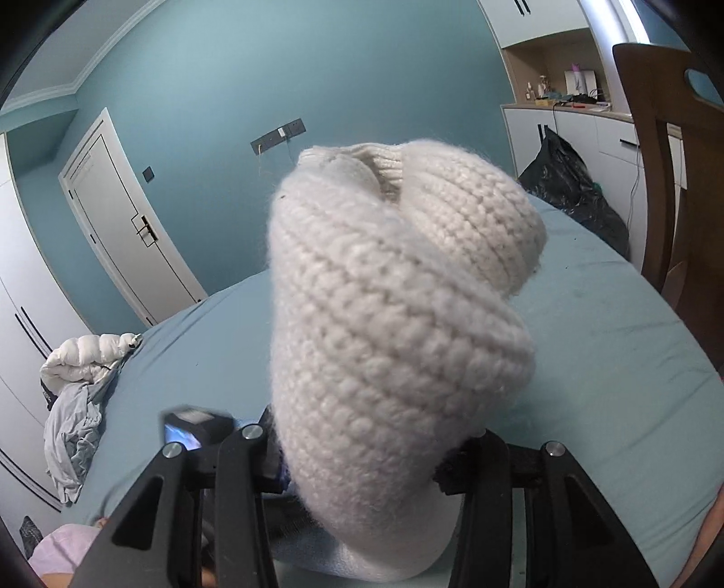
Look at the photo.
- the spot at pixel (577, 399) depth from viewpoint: 176 mm
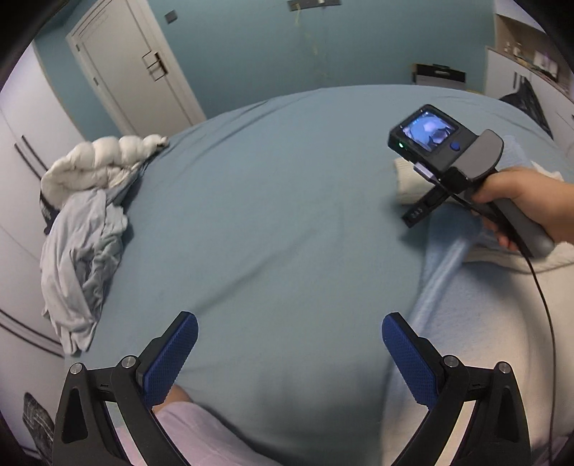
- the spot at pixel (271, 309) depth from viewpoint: 309 mm
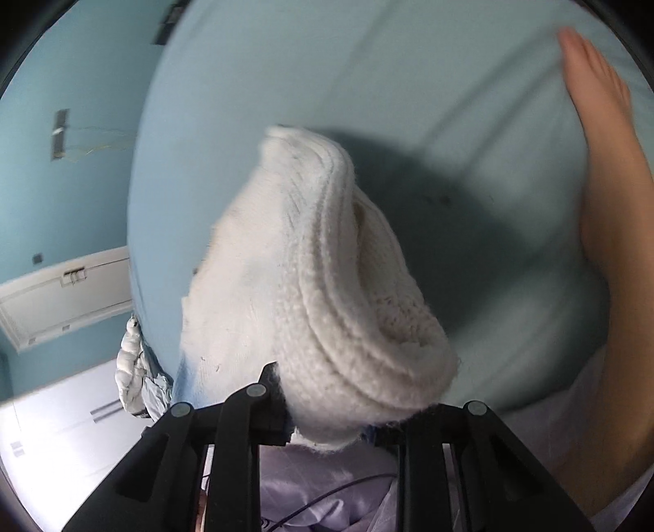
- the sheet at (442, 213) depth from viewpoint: 135 mm
